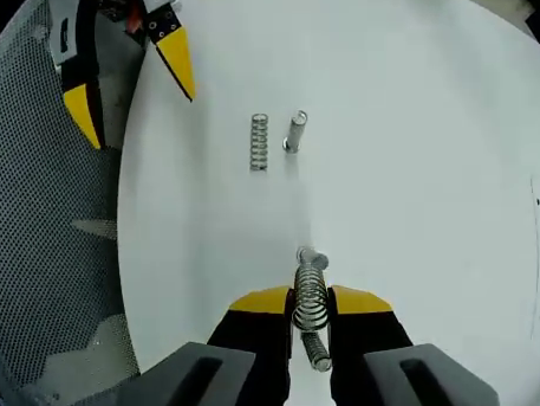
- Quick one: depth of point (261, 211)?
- 0.221m
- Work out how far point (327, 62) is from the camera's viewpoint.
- 0.247m
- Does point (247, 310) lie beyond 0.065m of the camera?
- yes
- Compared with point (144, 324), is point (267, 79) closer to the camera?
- no
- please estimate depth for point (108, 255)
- 0.226m
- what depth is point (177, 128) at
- 0.232m
